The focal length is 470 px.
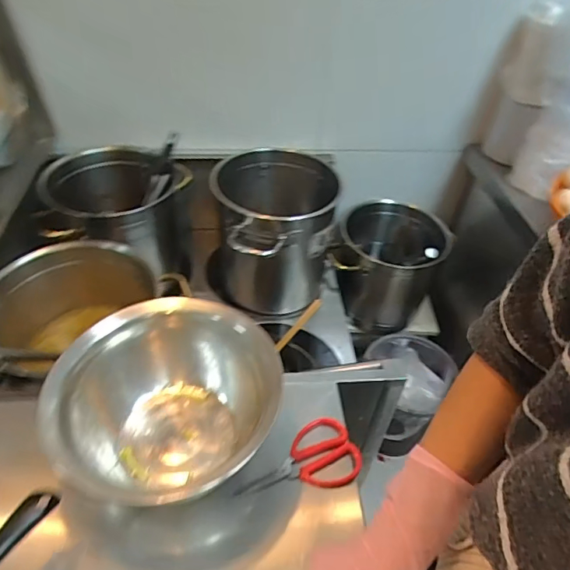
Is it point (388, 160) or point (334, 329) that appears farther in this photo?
point (334, 329)

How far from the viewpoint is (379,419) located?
0.86m

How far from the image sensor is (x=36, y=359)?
0.78m

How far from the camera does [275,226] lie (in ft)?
3.30

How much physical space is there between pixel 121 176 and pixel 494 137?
104.4cm

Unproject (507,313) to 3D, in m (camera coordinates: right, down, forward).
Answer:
(0.171, 0.022, 0.360)

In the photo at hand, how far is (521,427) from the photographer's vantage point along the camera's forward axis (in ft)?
1.07

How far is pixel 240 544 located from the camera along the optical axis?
0.67 metres

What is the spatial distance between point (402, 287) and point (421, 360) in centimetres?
27.4

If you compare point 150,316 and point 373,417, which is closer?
point 150,316

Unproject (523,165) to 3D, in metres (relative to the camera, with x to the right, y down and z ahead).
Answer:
(0.588, -0.295, 1.150)

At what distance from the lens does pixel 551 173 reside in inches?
44.58

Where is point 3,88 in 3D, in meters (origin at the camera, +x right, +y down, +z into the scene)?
(-0.682, -0.476, 1.129)

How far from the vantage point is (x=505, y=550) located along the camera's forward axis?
0.27 m

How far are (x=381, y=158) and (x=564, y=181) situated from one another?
476 millimetres

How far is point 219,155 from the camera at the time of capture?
1281 millimetres

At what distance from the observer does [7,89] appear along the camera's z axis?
1136 millimetres

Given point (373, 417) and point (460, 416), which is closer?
point (460, 416)

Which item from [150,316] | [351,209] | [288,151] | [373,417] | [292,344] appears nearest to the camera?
[150,316]

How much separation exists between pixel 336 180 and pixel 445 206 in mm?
485

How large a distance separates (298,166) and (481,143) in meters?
0.60

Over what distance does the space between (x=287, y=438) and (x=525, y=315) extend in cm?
38.9

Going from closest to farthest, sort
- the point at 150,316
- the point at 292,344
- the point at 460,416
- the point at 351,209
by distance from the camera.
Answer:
1. the point at 460,416
2. the point at 150,316
3. the point at 292,344
4. the point at 351,209
